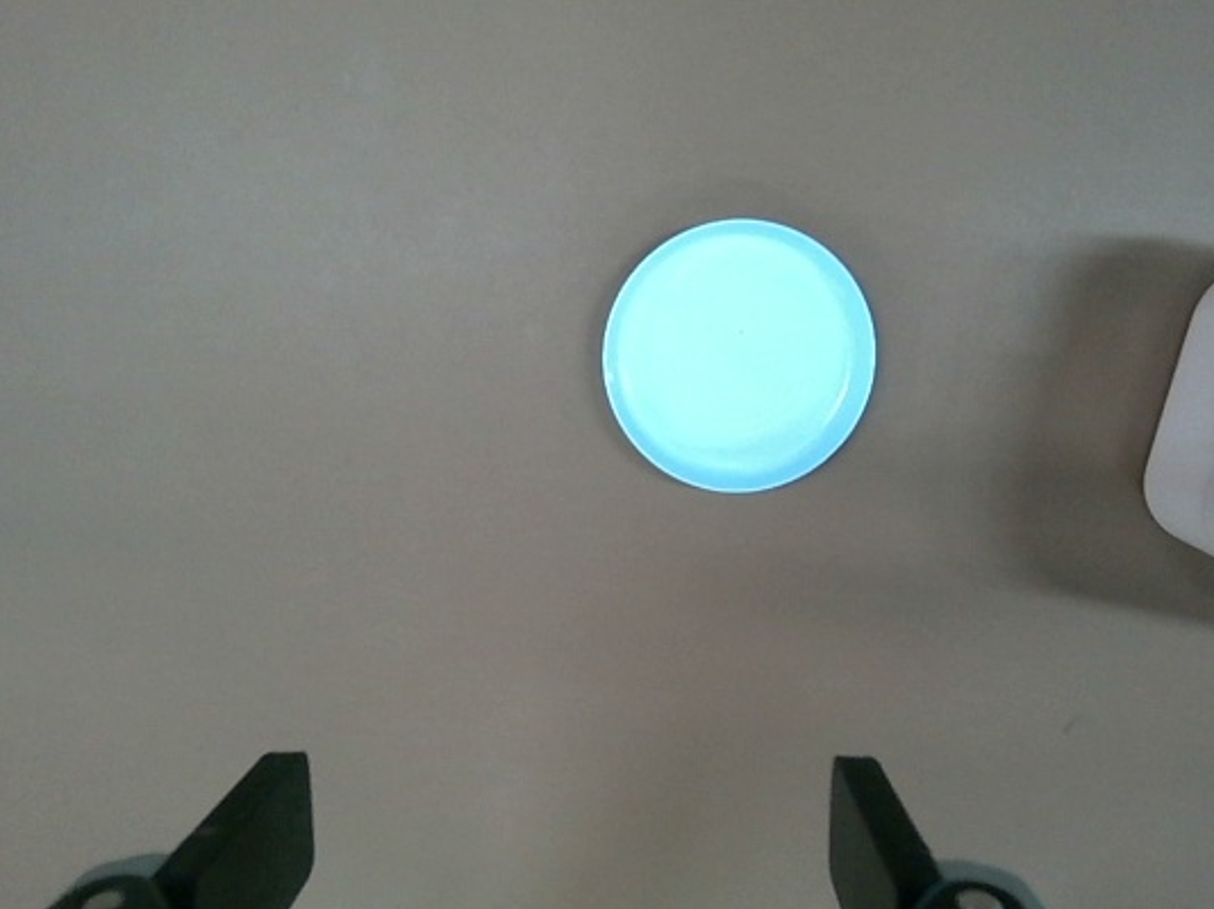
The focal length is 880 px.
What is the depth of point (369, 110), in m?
0.603
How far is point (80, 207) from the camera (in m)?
0.620
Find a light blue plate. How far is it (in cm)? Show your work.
Pixel: (742, 332)
Endpoints: (738, 219), (738, 491)
Apparent span = 491 - 219 = 272 px
Physical span ≈ 18.7 cm
Depth = focal length · physical span / apparent span = 880 · 18.7 / 272 = 60.5 cm
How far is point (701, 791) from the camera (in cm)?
67.9
